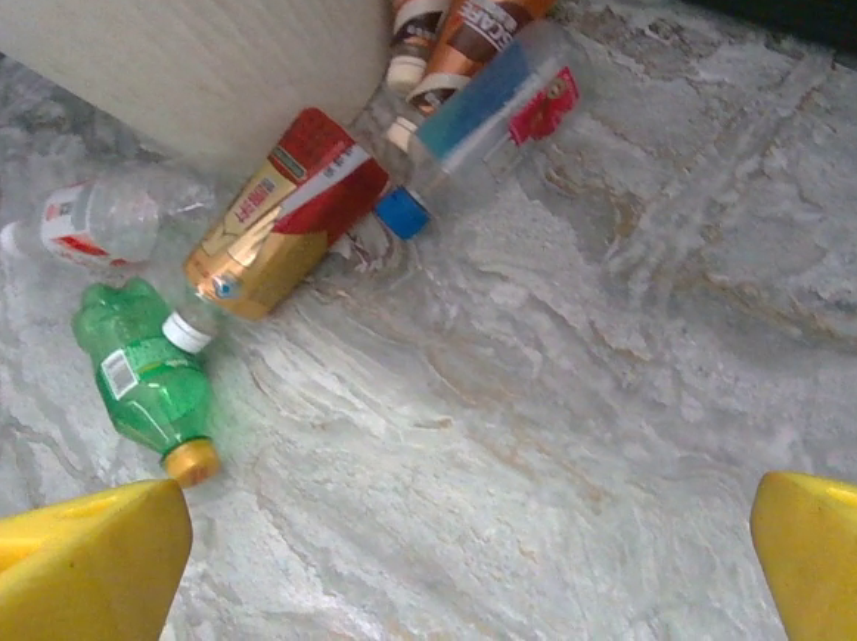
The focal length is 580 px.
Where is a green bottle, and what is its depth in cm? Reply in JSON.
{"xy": [154, 386], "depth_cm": 36.3}
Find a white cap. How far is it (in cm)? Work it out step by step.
Position in the image: (179, 332)
Edges: (165, 321), (202, 347)
Size in pixels = sqrt((202 - 165)**2 + (347 - 321)**2) = 45 px
Physical size ~ 3.0 cm
Distance = focal length * physical size / size in pixels = 580 * 3.0 / 45 = 38.7 cm
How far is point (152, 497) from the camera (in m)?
0.084
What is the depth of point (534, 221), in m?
0.373
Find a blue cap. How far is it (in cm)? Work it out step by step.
Position in the image: (398, 209)
Edges: (384, 195), (419, 230)
Size in pixels = sqrt((419 - 384)**2 + (230 - 195)**2) = 49 px
Physical size ~ 3.1 cm
Distance = focal length * physical size / size in pixels = 580 * 3.1 / 49 = 36.7 cm
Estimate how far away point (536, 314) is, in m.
0.354
